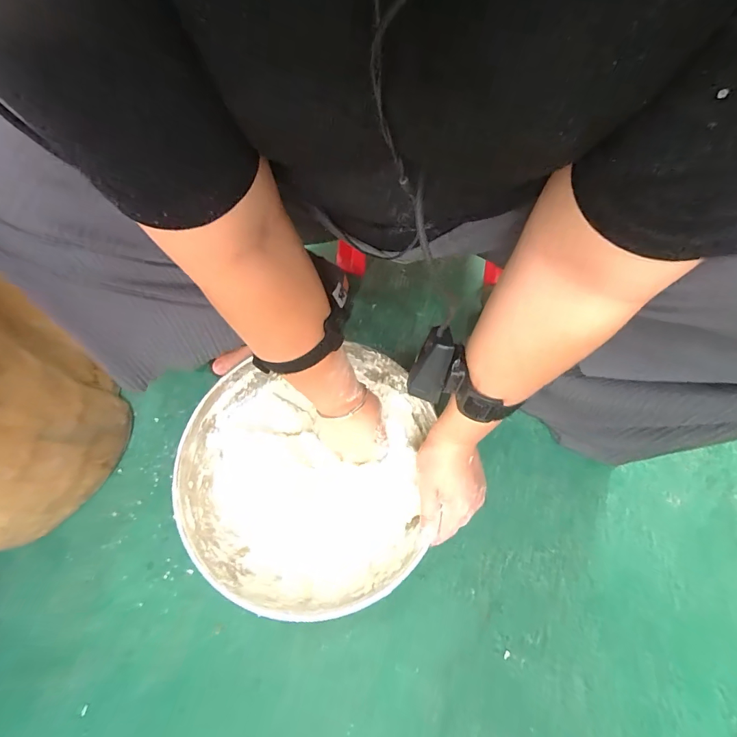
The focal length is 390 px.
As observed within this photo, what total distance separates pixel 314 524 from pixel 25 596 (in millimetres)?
370

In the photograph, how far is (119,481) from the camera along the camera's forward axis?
530mm

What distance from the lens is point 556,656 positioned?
1.395 feet

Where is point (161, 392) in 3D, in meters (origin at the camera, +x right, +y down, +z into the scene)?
(-0.312, 0.036, 0.589)

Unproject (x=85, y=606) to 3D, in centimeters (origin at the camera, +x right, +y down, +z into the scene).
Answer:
(-35.0, 29.5, 48.2)

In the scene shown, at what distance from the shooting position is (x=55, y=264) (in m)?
0.330

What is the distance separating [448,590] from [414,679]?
0.317ft

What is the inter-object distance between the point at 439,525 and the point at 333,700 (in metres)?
0.232

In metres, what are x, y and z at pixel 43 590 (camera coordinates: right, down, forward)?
(-0.410, 0.279, 0.491)

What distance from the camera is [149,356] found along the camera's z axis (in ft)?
1.518

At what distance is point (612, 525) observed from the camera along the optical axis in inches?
18.65

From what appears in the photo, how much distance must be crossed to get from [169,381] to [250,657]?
384 mm

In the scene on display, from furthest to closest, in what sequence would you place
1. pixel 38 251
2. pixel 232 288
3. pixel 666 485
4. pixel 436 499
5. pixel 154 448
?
pixel 154 448
pixel 666 485
pixel 436 499
pixel 38 251
pixel 232 288

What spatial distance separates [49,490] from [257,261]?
1.388 feet

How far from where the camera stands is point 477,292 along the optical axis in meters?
0.611

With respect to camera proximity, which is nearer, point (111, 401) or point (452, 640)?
point (452, 640)

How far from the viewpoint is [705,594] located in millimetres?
438

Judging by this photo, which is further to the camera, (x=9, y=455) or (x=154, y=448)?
(x=154, y=448)

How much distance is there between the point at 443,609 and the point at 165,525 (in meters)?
0.365

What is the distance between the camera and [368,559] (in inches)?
18.30

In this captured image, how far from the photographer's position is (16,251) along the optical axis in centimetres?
31.0

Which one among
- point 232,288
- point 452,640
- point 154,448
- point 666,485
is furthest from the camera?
point 154,448

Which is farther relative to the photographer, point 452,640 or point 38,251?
point 452,640
